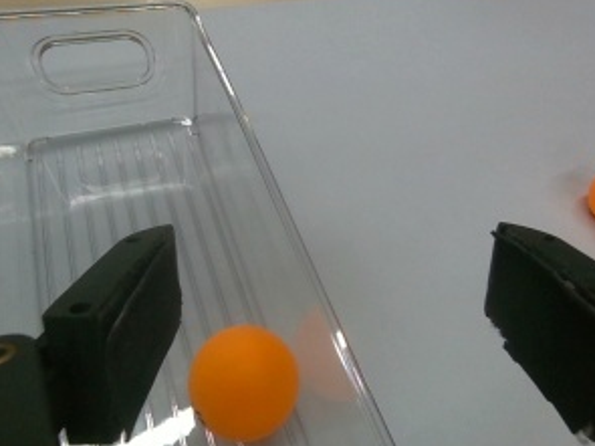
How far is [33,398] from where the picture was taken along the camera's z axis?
5.4 cm

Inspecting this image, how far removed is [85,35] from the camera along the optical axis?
20.6 cm

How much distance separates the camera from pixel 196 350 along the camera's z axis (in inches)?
7.42

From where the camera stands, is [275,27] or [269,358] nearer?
[269,358]

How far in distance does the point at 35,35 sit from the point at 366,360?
21.0 centimetres

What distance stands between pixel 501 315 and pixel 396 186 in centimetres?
17.7

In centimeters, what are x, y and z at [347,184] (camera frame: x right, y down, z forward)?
(2.9, -2.2, 25.5)

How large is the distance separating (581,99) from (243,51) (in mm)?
264

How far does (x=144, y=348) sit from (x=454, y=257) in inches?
7.63

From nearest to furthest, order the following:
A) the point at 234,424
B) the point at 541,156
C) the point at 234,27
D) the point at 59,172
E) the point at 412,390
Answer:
1. the point at 234,424
2. the point at 412,390
3. the point at 59,172
4. the point at 541,156
5. the point at 234,27

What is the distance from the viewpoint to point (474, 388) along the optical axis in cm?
19.7

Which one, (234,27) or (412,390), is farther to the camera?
(234,27)

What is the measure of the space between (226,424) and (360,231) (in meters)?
0.125

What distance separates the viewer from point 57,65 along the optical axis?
268mm

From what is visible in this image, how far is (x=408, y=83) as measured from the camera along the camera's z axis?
1.048 feet

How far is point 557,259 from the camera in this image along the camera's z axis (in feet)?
0.253

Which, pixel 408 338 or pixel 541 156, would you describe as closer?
pixel 408 338

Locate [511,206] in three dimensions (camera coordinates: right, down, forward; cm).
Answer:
(12.9, -1.0, 26.6)

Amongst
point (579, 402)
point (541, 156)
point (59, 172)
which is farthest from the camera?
point (541, 156)

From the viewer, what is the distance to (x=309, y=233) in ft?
0.762

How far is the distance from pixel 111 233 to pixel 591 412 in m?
0.202

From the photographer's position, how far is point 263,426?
149 millimetres

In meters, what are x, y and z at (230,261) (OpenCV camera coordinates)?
(-0.033, 0.019, 0.215)
